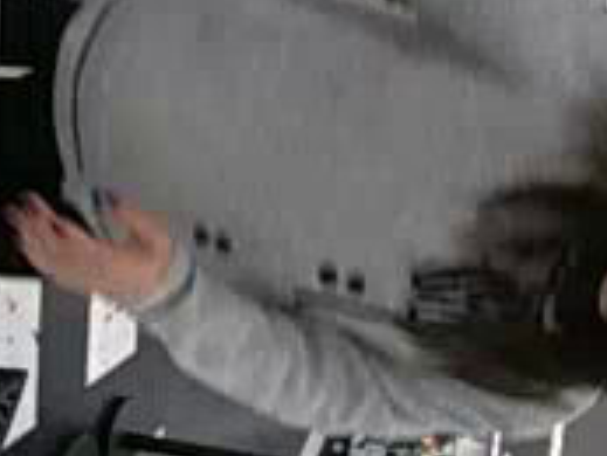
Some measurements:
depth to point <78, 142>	81.9 centimeters
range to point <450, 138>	68.7 centimeters
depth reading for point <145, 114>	77.3 centimeters
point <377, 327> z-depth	78.5 centimeters
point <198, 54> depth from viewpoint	75.3 centimeters
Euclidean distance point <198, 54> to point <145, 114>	8.3 centimeters
